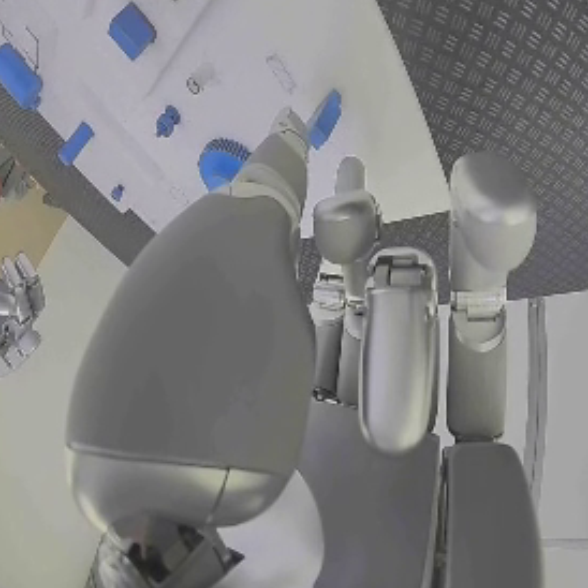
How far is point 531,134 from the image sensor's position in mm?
114

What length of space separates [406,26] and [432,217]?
0.109 m

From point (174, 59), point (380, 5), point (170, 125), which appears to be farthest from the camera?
point (170, 125)

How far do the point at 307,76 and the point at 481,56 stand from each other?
0.089 m

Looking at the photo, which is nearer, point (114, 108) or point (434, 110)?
point (434, 110)

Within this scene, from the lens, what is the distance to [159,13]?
0.118 meters

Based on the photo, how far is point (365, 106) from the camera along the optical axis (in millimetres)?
137

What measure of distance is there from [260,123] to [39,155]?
0.487 metres

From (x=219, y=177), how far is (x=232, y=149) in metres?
0.023

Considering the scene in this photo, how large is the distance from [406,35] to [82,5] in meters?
0.206

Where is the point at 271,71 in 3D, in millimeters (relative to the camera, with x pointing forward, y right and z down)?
(138, -12, -97)

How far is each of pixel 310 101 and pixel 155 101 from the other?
0.410 ft

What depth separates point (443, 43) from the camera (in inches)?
4.00

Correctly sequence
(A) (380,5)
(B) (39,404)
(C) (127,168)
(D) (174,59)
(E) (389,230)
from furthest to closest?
1. (B) (39,404)
2. (C) (127,168)
3. (E) (389,230)
4. (D) (174,59)
5. (A) (380,5)

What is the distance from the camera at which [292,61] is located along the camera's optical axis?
129 millimetres

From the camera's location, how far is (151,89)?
168 mm

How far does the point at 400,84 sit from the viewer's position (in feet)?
0.398

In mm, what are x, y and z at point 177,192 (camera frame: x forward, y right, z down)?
(269, -119, -80)

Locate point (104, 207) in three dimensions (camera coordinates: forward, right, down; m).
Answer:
(0.409, -0.318, -0.106)

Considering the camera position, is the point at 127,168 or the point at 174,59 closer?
the point at 174,59

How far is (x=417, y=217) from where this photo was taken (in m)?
0.193

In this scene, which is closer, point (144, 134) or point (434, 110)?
point (434, 110)

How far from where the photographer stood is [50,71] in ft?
0.623
